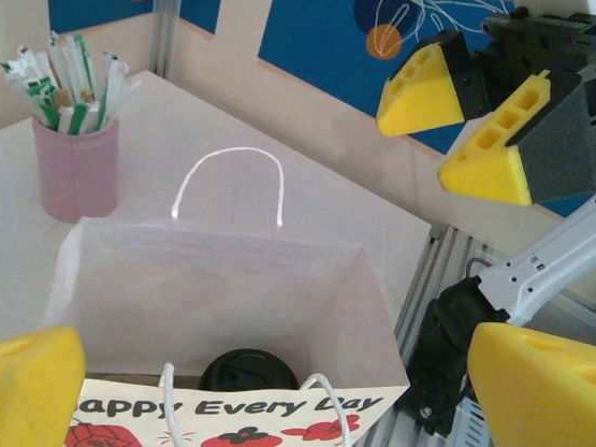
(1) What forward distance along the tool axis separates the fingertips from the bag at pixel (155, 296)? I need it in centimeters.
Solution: 20.6 cm
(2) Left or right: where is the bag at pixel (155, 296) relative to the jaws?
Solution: left
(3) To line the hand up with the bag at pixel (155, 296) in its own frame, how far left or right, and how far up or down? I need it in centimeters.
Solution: left by 9.7 cm, down by 15.9 cm
